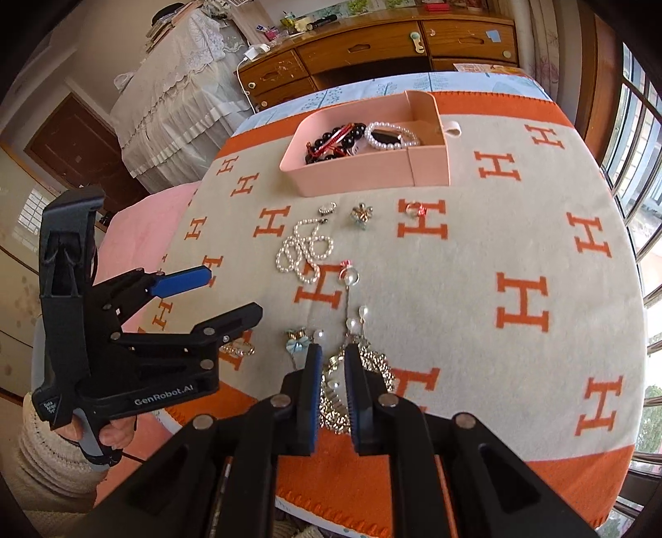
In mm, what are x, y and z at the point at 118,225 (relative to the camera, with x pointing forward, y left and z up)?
(1157, 1369, 384)

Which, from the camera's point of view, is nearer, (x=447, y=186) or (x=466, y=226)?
(x=466, y=226)

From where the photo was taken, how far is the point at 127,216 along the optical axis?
43.19 inches

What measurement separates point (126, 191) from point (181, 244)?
324.4 cm

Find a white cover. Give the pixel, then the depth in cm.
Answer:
(178, 95), 89.6 cm

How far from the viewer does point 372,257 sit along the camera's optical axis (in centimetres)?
21.9

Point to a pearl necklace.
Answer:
(304, 252)

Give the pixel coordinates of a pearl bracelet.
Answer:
[391,137]

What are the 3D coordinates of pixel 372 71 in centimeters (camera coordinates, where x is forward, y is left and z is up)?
(77.2, -17.2, 89.7)

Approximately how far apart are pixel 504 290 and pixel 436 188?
0.119 metres

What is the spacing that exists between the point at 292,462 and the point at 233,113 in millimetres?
1395

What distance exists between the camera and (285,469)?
169 mm

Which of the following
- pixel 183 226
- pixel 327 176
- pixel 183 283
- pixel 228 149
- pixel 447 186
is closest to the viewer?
pixel 183 283

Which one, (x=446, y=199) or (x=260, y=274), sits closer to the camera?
(x=446, y=199)

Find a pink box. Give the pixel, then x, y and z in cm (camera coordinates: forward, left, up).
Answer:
(364,174), at (23.4, -3.2, 11.0)

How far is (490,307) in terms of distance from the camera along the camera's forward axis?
16.3 centimetres

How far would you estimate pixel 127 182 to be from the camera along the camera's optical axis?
7.328 ft

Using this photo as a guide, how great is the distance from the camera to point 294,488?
0.520 ft

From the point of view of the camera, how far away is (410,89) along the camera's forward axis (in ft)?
1.044

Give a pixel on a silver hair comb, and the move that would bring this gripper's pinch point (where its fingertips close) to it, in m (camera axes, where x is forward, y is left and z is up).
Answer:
(334,387), offset (0.056, -0.001, -0.043)

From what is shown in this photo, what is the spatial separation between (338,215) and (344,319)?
0.111 m

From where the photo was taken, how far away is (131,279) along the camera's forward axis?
6.44 inches
